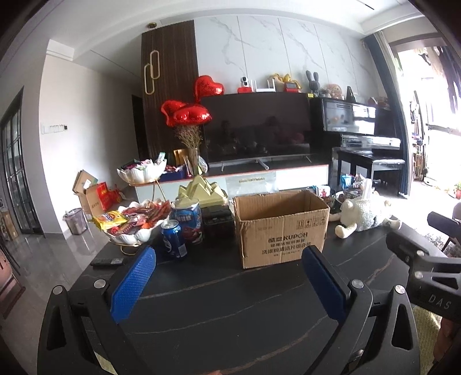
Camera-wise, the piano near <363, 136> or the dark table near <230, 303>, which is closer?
The dark table.
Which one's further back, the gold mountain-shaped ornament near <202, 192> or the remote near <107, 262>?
The gold mountain-shaped ornament.
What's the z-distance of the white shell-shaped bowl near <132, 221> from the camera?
0.526 m.
